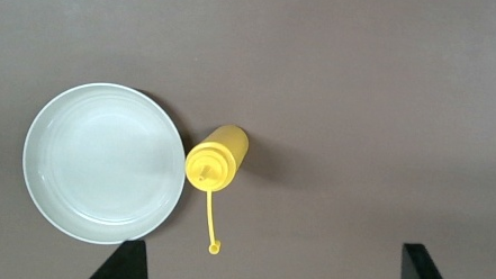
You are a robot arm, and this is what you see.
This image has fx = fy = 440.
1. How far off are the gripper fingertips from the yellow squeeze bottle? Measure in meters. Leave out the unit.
0.244
